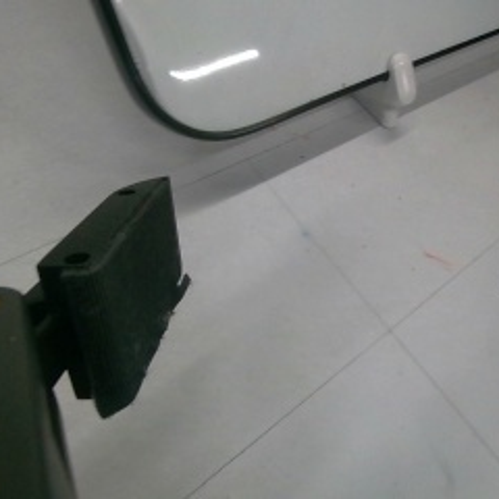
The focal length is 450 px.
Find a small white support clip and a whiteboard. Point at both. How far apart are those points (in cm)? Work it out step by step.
Small white support clip: pixel (387, 96), depth: about 21.2 cm
Whiteboard: pixel (233, 63), depth: about 15.6 cm
Gap across the image: about 6.2 cm
Depth gap = 21.2 - 15.6 = 5.6 cm
Distance = sqrt(gap across the image^2 + depth gap^2) = sqrt(6.2^2 + 5.6^2) = 8.4 cm
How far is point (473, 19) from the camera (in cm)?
23.3
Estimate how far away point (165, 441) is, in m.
0.13
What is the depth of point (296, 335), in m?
0.16
